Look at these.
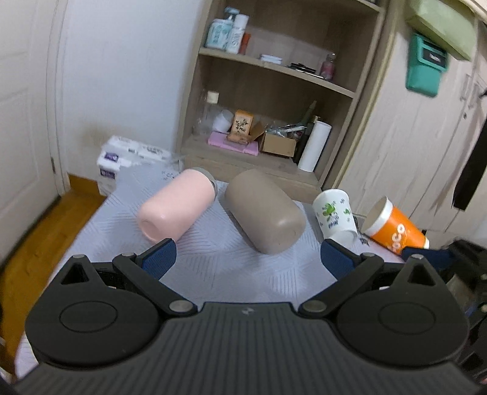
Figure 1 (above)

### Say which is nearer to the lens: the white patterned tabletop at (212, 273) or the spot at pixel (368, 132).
The white patterned tabletop at (212, 273).

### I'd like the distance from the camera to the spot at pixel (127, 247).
Roughly 9.5 inches.

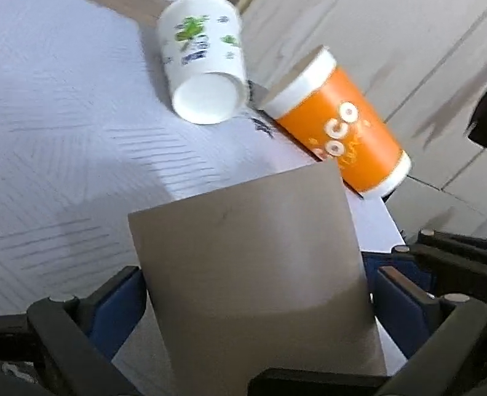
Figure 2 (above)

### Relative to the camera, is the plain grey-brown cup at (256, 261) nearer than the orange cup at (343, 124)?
Yes.

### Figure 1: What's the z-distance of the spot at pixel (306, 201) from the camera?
Roughly 28.9 inches.

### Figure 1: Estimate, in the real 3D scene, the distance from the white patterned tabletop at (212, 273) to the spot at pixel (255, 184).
Roughly 5.1 inches.

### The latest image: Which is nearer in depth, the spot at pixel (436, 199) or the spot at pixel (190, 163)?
The spot at pixel (190, 163).

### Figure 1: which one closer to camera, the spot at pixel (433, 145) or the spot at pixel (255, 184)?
The spot at pixel (255, 184).

